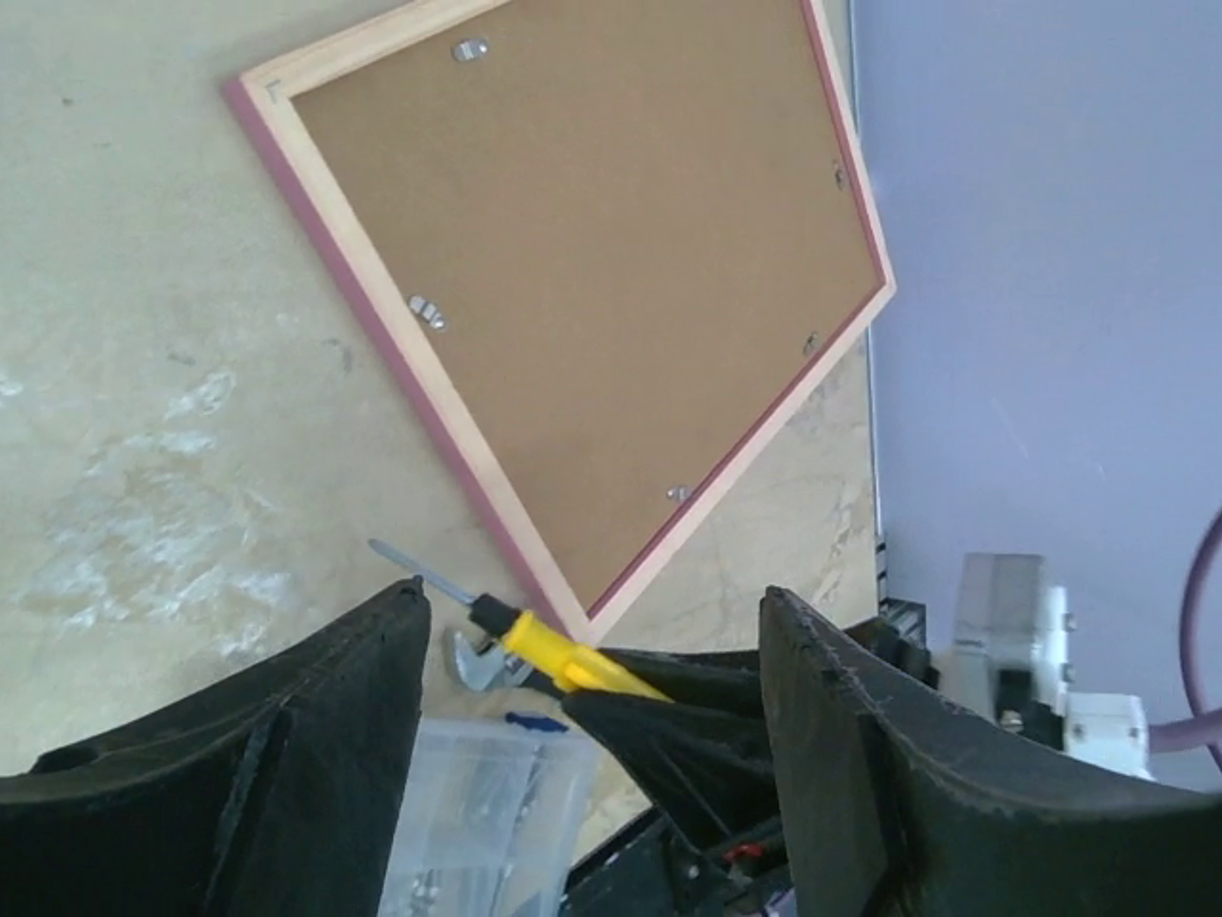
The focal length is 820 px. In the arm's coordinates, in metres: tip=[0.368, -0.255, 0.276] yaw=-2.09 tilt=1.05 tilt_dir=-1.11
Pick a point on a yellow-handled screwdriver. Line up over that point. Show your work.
Yellow-handled screwdriver: at (573, 663)
Spot straight below the gripper: (164, 504)
Offset right in the image ~ 0.107 m
Offset up in the image ~ -0.058 m
Image right, in the arm's axes = (cos(yaw), sin(yaw)) = (cos(-2.09), sin(-2.09)) = (-0.496, -0.868)
Image up, in the arm's axes = (-sin(yaw), cos(yaw)) = (0.868, -0.496)
Move = offset right * image right + offset up * image up = 0.107 * (-0.496, -0.868) + (-0.058) * (0.868, -0.496) = (-0.103, -0.064) m
New position = tip + move = (0.368, -0.255) + (-0.103, -0.064) = (0.265, -0.319) m
Distance to move = sqrt((-0.103)**2 + (-0.064)**2) = 0.121 m
Lined up to begin with (within 0.02 m)? 0.121 >= 0.02, so no
